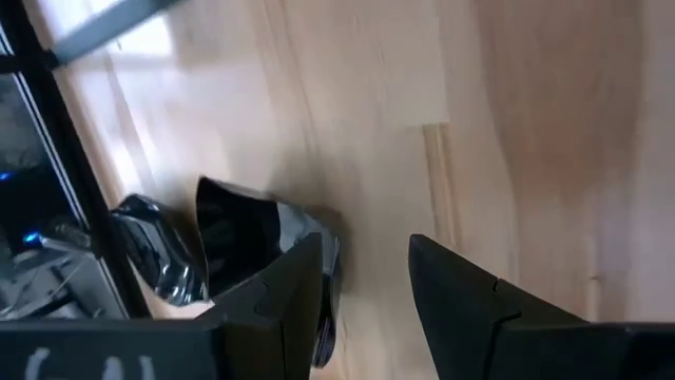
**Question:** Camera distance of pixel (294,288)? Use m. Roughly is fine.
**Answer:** about 0.07m

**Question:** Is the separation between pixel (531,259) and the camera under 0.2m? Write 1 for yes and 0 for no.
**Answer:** 1

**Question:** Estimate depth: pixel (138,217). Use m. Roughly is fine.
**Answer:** about 0.25m

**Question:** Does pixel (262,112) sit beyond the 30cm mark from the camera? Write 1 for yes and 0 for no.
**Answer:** 0

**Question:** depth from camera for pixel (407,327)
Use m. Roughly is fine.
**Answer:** about 0.18m

